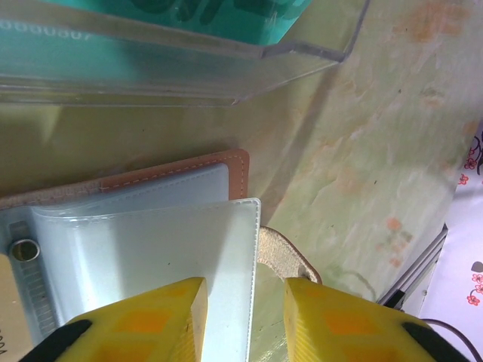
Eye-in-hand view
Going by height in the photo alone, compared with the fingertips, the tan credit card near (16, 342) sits lower.
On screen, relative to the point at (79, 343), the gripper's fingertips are higher.
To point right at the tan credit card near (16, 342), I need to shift 66mm to the left and 10mm down.
